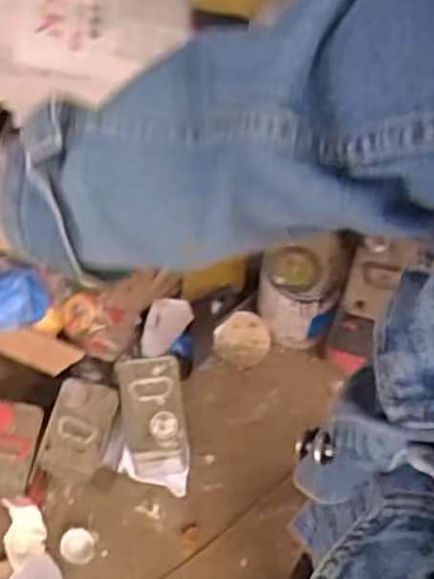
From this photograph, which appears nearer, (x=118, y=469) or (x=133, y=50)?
(x=133, y=50)

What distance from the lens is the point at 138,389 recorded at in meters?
1.270

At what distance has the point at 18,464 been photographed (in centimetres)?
128.5

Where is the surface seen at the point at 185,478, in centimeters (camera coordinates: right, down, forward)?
(-6.0, 37.2, 144.2)

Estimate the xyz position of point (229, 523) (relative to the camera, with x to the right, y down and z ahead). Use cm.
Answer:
(2.6, 45.2, 141.6)

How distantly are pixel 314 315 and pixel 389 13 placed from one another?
1143 mm

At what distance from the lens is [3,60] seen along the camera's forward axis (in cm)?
108.4

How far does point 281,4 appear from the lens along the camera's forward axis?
3.756 feet

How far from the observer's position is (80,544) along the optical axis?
1362 millimetres

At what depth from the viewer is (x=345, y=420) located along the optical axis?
32.5 centimetres

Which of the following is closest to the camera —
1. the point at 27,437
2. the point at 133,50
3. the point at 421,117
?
the point at 421,117

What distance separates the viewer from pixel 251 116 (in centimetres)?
32.9

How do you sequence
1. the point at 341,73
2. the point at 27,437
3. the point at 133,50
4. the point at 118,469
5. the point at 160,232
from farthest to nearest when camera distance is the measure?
the point at 118,469 → the point at 27,437 → the point at 133,50 → the point at 160,232 → the point at 341,73

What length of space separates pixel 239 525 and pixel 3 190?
3.636ft

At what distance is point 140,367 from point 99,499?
338 mm

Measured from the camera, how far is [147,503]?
142.5cm

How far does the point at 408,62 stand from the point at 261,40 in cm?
7.0

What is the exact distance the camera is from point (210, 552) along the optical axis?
1.393 m

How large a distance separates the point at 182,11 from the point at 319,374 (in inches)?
28.85

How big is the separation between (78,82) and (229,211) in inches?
31.81

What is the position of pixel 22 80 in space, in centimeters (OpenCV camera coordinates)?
(-27.4, -28.5, 109.7)

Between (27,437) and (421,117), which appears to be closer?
(421,117)

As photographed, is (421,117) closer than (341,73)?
Yes
